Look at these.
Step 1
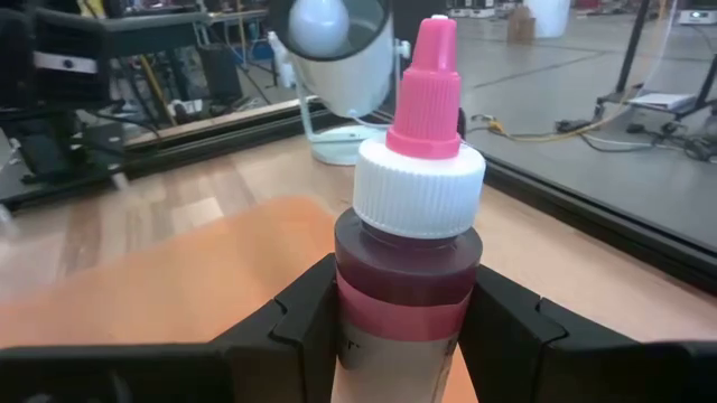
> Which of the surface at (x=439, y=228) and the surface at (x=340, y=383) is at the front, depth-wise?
The surface at (x=439, y=228)
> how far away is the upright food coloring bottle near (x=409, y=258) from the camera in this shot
7.4cm
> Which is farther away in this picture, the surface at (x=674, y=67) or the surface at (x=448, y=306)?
The surface at (x=674, y=67)
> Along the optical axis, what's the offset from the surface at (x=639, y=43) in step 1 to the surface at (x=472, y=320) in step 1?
-279.5cm
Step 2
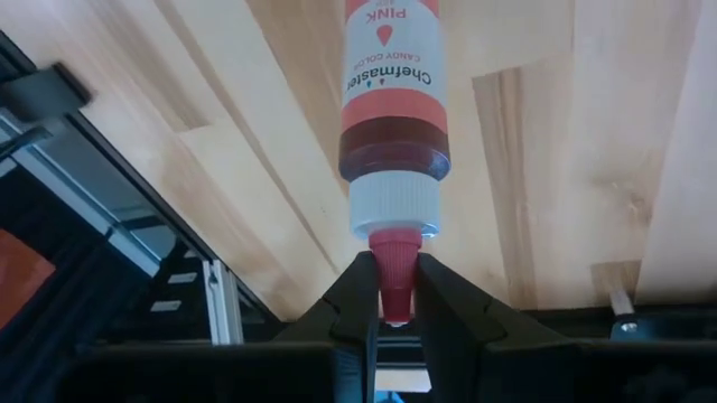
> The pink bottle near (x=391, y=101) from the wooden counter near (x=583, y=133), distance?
13.2cm
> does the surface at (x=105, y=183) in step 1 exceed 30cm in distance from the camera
Yes
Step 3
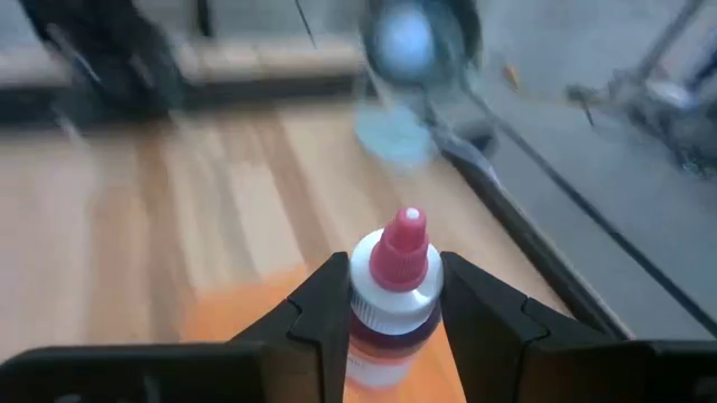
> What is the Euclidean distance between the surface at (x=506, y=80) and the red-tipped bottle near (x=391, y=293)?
285.4cm
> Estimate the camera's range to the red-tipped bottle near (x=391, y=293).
9.7cm
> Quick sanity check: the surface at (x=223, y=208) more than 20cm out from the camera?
Yes
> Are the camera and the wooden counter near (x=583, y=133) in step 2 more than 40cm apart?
No
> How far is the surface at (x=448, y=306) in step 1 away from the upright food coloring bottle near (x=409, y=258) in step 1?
1.4cm
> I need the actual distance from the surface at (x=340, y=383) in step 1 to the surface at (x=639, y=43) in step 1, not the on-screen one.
381.3cm
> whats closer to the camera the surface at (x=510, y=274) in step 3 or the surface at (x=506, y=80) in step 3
The surface at (x=510, y=274) in step 3
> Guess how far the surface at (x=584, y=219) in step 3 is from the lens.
177.4cm
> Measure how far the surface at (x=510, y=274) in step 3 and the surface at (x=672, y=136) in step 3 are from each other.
278.9cm
